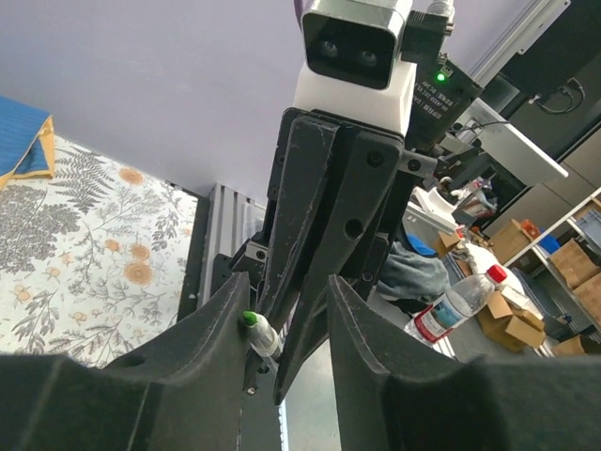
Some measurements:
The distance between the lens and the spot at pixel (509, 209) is 446.2 centimeters.
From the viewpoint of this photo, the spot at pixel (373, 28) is 16.3 centimeters away.
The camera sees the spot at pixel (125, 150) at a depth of 75.3 centimeters.
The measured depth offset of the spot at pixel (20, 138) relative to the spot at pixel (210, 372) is 49.2 centimeters.
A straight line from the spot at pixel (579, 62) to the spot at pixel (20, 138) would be 102.4 centimeters long.
